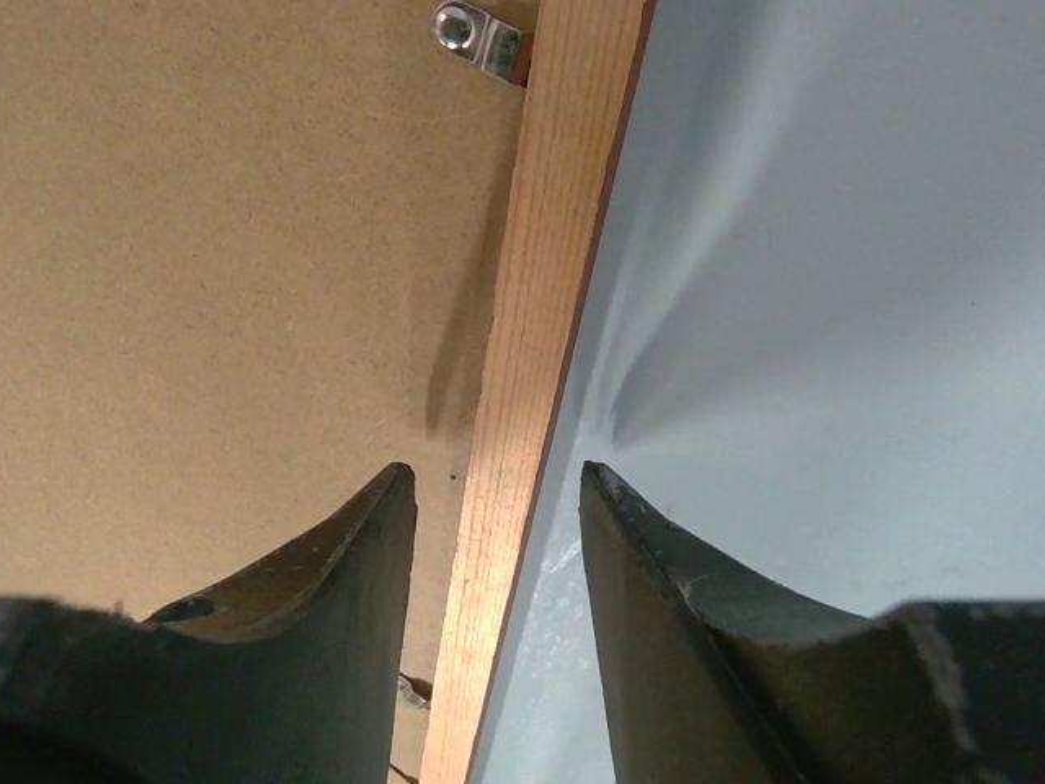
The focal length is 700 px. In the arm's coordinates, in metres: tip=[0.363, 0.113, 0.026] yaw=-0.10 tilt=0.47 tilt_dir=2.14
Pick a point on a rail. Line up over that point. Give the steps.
Rail: at (560, 213)
Spot straight below the gripper: (496, 475)
Offset right in the picture ≈ 0.013 m
Offset up in the picture ≈ 0.060 m
Picture right, in the arm's axes = (cos(yaw), sin(yaw)) = (cos(-0.10), sin(-0.10)) = (0.995, -0.100)
Picture up, in the arm's axes = (-sin(yaw), cos(yaw)) = (0.100, 0.995)
Move = offset right · picture right + offset up · picture up = 0.013 · (0.995, -0.100) + 0.060 · (0.100, 0.995) = (0.019, 0.058) m
Target = tip + move = (0.363, 0.113) + (0.019, 0.058) = (0.382, 0.171) m
Distance to move = √(0.019² + 0.058²) = 0.061 m
Lined up before the move (within 0.02 m)? 0.061 ≥ 0.02, so no
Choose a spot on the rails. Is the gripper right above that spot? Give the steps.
Rails: at (536, 278)
Spot straight below the gripper: (496, 475)
Offset right in the picture ≈ 0.009 m
Offset up in the picture ≈ 0.048 m
Picture right, in the arm's axes = (cos(yaw), sin(yaw)) = (cos(-0.10), sin(-0.10)) = (0.995, -0.100)
Picture up, in the arm's axes = (-sin(yaw), cos(yaw)) = (0.100, 0.995)
Move = offset right · picture right + offset up · picture up = 0.009 · (0.995, -0.100) + 0.048 · (0.100, 0.995) = (0.014, 0.047) m
Target = tip + move = (0.363, 0.113) + (0.014, 0.047) = (0.377, 0.160) m
Distance to move = √(0.014² + 0.047²) = 0.049 m
Lined up (within 0.02 m)? 0.049 ≥ 0.02, so no
